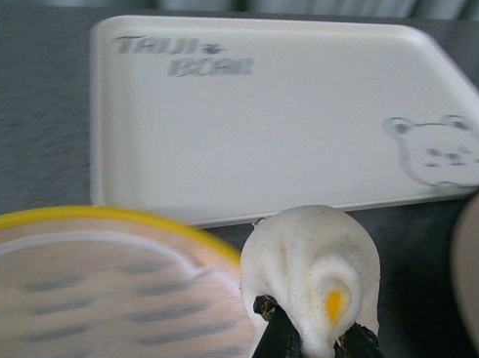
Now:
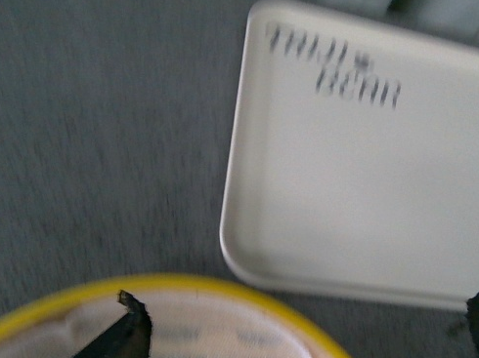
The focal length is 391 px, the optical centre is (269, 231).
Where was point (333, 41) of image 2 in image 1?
[182, 40]
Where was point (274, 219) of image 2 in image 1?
[152, 181]
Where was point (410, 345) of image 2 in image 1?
hidden
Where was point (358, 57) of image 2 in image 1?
[208, 47]
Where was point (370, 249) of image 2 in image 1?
[249, 184]
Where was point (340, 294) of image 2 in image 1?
[228, 224]
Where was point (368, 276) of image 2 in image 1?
[251, 205]
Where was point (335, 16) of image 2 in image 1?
[177, 19]
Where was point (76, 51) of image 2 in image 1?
out of view
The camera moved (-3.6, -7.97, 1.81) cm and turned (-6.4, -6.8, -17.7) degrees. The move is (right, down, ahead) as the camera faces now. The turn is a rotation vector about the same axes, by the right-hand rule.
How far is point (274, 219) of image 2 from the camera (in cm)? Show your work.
Same point in image 1: (152, 181)
Lens distortion: small
With the camera's turn undone = (152, 181) rotated by (6.4, 6.8, 17.7) degrees = (225, 112)
Disparity in y = 112 - 219 = -107 px
Pixels from centre = 112 - 231 = -119 px
Depth = (focal length * move down - pixels from centre * move ahead) / disparity = (391 * (-7.97) - (-119) * 1.81) / (-107) = (-3116.27 - (-215.39)) / (-107) = -2900.88 / (-107) = 27.1 cm
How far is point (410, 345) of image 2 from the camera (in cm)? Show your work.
Same point in image 1: hidden, so can't triangulate
Depth: about 25.3 cm
